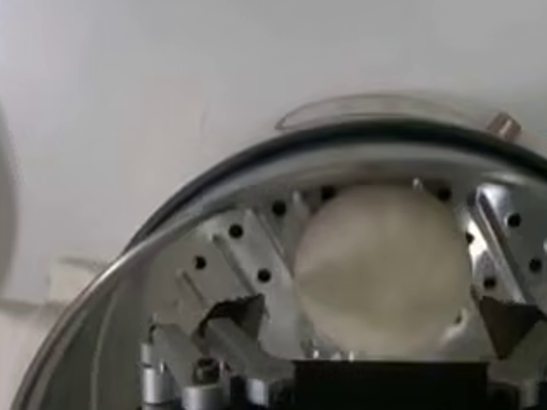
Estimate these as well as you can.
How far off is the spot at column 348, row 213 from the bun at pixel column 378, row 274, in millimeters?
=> They're about 26 mm apart.
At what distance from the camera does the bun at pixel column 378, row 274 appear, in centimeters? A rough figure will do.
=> Around 22 cm.
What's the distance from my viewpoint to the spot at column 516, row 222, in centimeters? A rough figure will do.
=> It's about 25 cm away.
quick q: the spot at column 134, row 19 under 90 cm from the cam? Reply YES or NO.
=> YES
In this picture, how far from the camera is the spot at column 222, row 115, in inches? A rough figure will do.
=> 16 in.
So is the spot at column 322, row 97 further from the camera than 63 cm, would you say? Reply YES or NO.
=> NO
